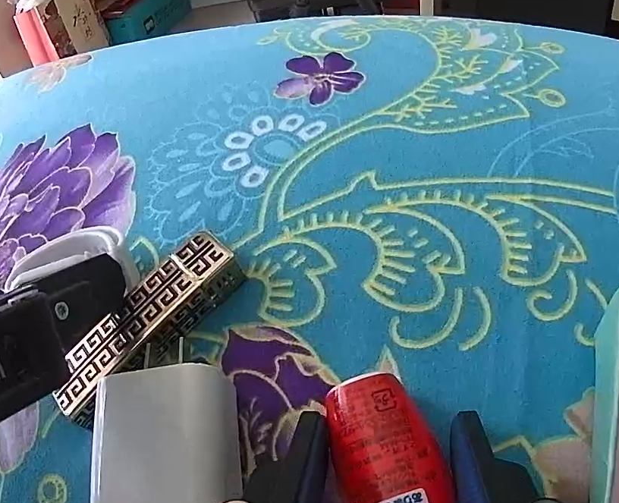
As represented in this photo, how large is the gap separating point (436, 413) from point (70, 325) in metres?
0.111

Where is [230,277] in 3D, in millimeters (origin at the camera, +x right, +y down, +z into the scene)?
(-27, 8, 158)

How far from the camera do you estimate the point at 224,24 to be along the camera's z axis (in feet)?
4.467

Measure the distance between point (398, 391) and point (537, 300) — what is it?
0.191ft

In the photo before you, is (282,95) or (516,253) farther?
(282,95)

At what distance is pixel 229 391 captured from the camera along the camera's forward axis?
0.127 meters

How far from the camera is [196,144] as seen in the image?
213mm

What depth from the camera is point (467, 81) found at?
0.661ft

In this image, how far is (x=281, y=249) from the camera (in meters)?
0.167

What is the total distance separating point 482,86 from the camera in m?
0.198

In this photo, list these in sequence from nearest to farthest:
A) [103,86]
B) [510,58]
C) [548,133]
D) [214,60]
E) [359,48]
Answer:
[548,133], [510,58], [359,48], [214,60], [103,86]

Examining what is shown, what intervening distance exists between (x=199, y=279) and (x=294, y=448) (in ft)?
0.235

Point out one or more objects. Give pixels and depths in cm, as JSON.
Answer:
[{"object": "white block", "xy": [163, 453], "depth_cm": 10.8}, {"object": "patterned box", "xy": [152, 324], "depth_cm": 14.4}, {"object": "red bottle", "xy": [398, 468], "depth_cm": 9.8}, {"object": "mint-rimmed white box", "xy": [614, 362], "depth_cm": 8.9}]

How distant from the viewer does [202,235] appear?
6.32 inches

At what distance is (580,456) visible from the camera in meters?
0.103

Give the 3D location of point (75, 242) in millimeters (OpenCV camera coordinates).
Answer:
(-94, -6, 169)

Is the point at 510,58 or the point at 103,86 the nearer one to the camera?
the point at 510,58

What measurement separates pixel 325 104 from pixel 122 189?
0.103m
